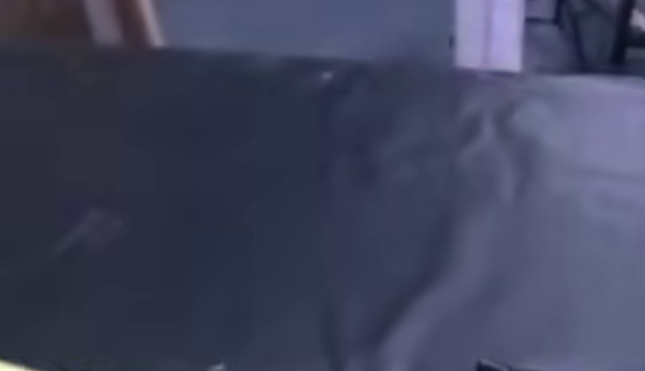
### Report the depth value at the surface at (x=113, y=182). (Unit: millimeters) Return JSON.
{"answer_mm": 456}

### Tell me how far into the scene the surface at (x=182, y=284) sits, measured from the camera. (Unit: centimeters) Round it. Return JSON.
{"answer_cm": 37}

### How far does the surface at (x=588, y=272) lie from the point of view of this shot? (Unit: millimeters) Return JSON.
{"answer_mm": 345}

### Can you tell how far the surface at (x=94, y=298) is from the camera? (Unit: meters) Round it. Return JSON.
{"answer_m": 0.37}

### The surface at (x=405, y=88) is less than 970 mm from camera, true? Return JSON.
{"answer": true}

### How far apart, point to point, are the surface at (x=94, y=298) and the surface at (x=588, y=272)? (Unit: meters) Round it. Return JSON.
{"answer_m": 0.26}

